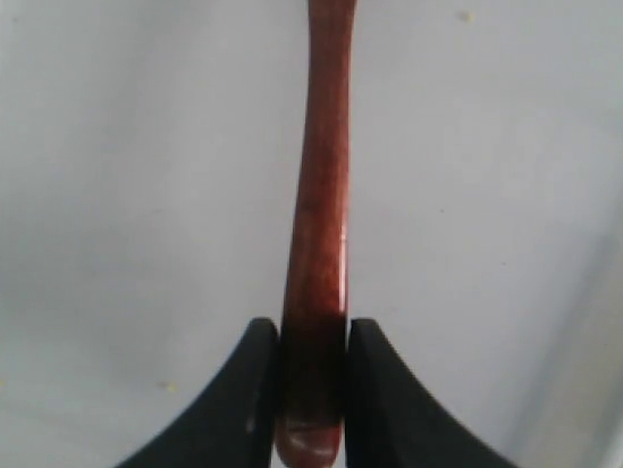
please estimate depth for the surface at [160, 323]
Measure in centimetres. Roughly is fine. 15
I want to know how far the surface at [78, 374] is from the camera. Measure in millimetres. 148
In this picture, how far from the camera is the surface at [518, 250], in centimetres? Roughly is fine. 15
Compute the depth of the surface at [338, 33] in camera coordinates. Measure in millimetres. 119
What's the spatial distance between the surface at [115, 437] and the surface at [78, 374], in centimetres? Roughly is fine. 2
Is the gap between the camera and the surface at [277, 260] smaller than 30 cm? yes
